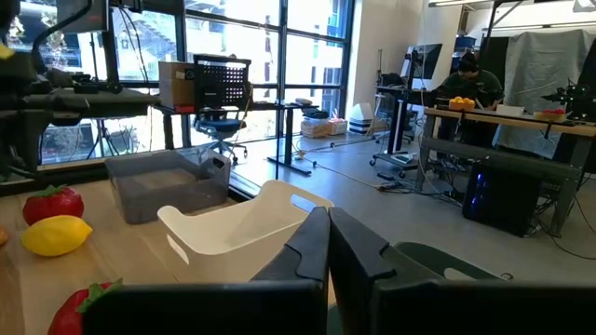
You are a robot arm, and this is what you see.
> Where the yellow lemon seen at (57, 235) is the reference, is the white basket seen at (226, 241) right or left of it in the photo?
right
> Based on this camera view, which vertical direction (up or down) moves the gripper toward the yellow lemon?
down
